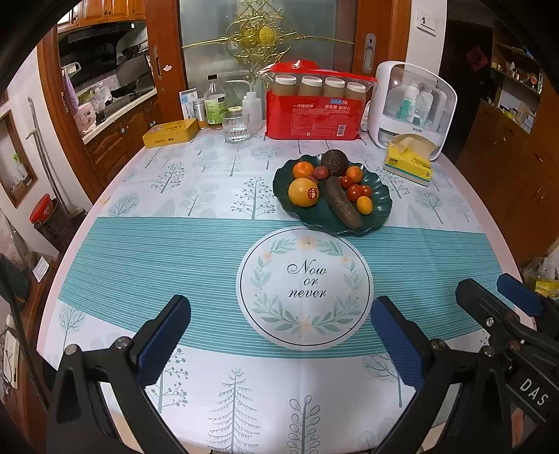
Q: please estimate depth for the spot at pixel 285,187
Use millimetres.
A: 417
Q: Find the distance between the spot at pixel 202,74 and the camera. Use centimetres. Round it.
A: 58
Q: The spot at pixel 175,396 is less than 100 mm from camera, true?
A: No.
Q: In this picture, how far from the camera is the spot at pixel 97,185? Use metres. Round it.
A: 1.00
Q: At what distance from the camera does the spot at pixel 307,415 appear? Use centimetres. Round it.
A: 19
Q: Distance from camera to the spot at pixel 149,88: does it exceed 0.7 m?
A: Yes.
